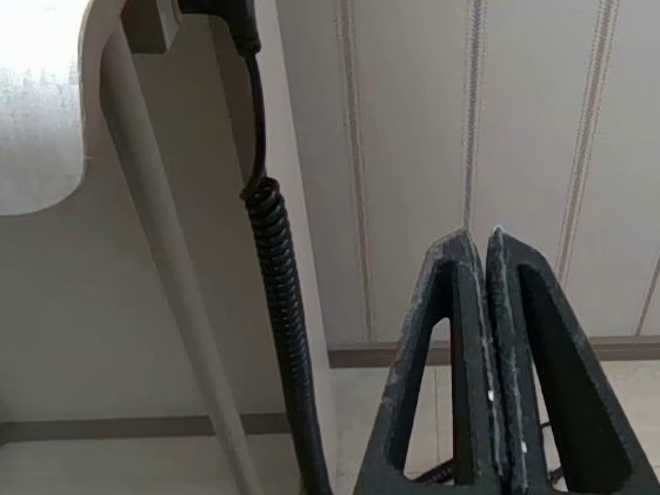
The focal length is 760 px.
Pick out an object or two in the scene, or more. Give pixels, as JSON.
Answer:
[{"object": "black coiled cable", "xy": [278, 267]}]

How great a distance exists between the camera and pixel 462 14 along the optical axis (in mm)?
804

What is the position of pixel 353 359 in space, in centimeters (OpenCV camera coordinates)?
(4.1, 18.1, 123.0)

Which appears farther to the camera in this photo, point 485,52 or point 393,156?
point 393,156

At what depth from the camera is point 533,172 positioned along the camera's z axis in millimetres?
953

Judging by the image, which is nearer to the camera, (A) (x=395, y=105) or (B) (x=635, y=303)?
(A) (x=395, y=105)

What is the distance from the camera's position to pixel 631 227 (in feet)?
3.33

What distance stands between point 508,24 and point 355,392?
629 millimetres

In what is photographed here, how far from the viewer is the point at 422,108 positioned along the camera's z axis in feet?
2.93

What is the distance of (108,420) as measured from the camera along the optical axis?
1135mm

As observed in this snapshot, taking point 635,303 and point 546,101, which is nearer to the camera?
point 546,101

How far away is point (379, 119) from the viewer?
2.981ft

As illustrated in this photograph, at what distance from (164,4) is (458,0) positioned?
0.47m

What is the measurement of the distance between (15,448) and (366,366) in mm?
538

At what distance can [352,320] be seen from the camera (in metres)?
1.17

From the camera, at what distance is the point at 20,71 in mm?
296

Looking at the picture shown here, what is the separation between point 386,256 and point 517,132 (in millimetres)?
273

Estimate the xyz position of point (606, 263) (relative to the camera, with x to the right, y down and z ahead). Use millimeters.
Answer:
(407, 23, 1074)
